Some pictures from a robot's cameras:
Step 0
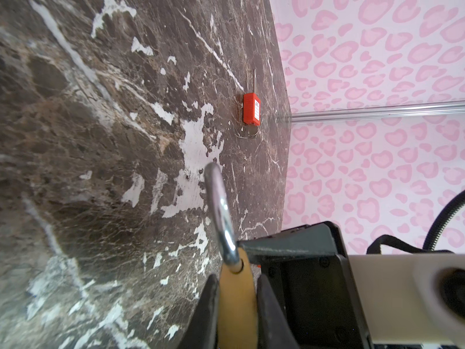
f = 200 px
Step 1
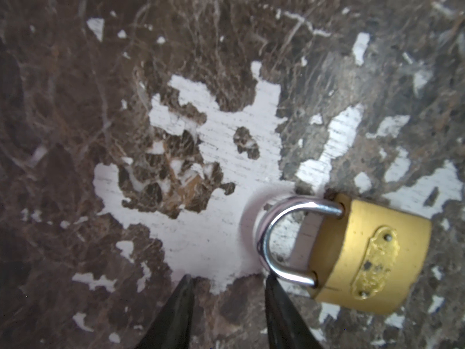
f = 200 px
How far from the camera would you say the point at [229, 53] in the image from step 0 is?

28.9 cm or so.

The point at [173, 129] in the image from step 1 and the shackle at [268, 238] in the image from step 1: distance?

The distance is about 6.1 cm.

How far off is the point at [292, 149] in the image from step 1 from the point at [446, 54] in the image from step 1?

7.3 cm

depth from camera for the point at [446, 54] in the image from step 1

About 8.4 cm from the camera.

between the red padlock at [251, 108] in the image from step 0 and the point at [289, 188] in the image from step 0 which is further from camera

My answer is the point at [289, 188] in the image from step 0.

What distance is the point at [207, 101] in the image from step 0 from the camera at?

About 24.2 cm.

